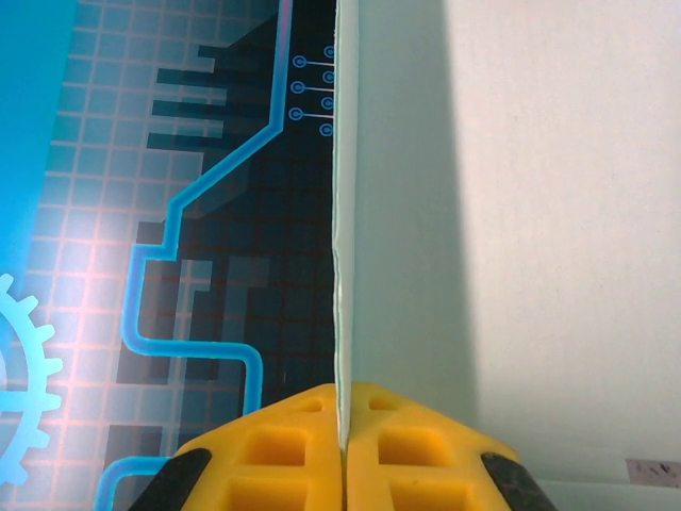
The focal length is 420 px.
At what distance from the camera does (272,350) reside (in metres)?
0.447

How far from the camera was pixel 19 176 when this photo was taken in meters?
0.461

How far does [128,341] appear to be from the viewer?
17.22 inches

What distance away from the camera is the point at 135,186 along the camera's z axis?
0.472 m

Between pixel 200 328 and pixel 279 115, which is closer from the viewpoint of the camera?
pixel 200 328

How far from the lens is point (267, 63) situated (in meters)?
0.519

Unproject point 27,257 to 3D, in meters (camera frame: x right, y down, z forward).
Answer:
(-0.340, 0.002, 0.445)

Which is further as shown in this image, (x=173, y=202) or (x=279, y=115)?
(x=279, y=115)

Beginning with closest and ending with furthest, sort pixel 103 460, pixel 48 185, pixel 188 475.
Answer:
pixel 188 475 → pixel 103 460 → pixel 48 185

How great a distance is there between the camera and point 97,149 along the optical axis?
0.476 metres

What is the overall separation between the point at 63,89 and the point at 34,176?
0.110m

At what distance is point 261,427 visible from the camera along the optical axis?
0.074 metres

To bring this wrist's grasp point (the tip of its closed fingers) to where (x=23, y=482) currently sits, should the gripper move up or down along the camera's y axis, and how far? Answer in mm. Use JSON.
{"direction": "down", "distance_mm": 189}

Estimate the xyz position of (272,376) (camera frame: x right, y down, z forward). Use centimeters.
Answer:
(-7.2, 12.9, 44.2)

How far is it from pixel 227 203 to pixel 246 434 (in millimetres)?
432

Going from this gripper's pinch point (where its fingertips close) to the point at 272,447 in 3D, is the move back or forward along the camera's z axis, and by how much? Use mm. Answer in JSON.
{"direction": "back", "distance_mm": 20}

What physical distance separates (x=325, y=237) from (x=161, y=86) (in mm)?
273

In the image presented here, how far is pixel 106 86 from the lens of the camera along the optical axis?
1.616 ft

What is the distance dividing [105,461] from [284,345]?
210 mm

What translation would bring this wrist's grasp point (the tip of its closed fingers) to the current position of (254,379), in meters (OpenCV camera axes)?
(-0.092, 0.098, 0.347)

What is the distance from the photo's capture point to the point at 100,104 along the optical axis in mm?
487

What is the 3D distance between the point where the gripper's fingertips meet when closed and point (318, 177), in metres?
0.420

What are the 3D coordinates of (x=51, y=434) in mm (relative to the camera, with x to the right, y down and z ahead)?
(-291, 181, 412)

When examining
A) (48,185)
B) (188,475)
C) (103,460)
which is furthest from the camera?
(48,185)

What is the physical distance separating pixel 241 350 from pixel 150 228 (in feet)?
0.563

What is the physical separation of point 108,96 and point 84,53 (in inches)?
2.54

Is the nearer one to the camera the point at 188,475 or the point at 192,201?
the point at 188,475
